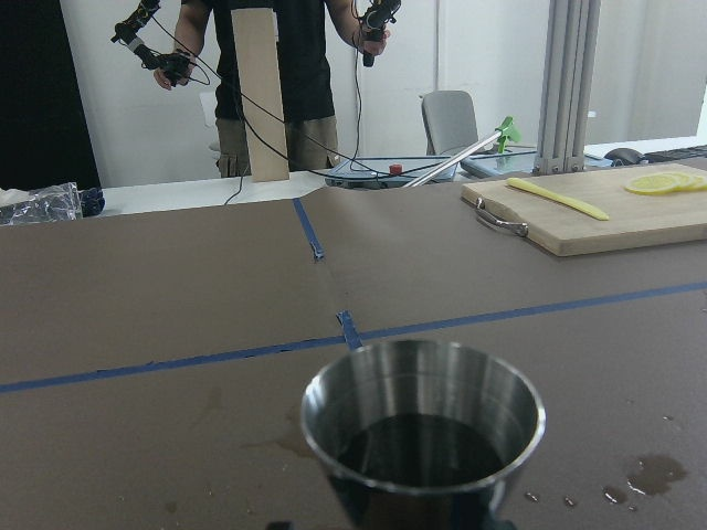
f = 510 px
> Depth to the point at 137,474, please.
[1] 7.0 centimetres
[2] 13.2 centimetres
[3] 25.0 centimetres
3
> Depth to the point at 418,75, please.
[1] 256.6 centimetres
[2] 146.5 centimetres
1
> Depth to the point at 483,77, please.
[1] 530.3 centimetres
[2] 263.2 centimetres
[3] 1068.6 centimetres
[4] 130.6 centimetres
2
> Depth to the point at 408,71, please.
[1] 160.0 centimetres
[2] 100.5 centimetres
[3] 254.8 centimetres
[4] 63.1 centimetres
3
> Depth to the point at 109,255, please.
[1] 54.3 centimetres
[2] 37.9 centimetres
1
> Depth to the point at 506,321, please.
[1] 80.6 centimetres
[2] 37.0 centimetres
2
